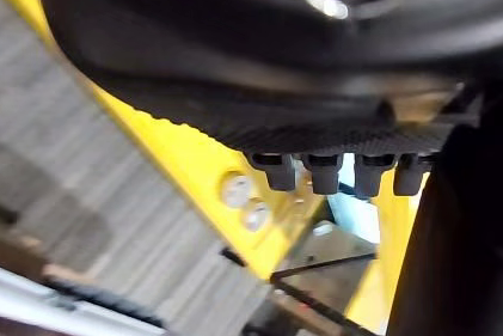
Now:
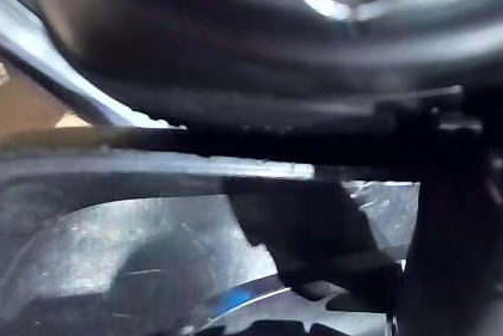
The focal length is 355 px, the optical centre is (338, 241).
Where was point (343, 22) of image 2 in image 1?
moved
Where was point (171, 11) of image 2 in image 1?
on the gripper
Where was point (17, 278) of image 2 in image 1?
out of view
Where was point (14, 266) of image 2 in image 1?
out of view
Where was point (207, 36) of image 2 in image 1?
on the gripper
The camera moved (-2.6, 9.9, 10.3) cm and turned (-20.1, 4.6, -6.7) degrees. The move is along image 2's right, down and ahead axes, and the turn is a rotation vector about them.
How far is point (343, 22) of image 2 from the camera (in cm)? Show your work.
Same point in image 1: it moved, so can't triangulate
Depth by eye ≈ 4.3 cm
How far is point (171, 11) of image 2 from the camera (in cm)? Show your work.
Same point in image 1: it moves with the camera, so can't triangulate
Depth by eye ≈ 4.4 cm
